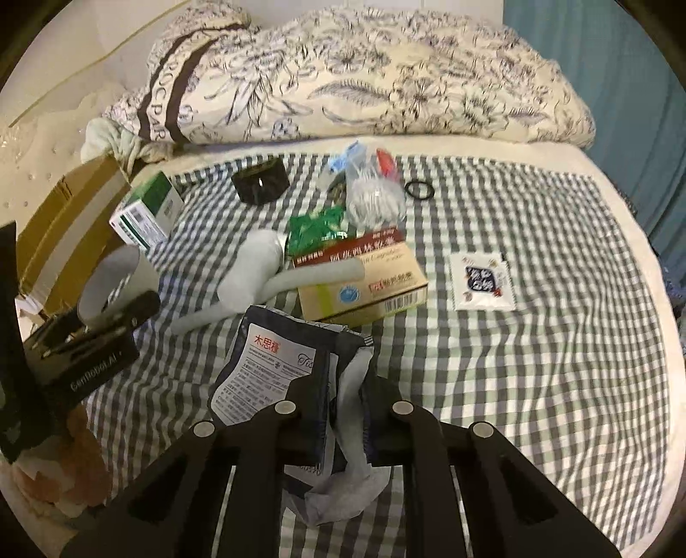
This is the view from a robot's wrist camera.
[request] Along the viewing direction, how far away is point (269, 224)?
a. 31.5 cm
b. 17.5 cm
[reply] a
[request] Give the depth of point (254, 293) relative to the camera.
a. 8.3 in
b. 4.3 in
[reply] a
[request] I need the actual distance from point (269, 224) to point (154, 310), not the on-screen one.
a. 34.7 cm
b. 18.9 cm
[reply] b
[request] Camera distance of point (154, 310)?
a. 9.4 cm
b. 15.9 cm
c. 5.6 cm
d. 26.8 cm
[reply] b
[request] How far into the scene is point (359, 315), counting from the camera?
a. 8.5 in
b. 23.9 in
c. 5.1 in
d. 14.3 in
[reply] a
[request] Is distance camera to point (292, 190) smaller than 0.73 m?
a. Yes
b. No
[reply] a
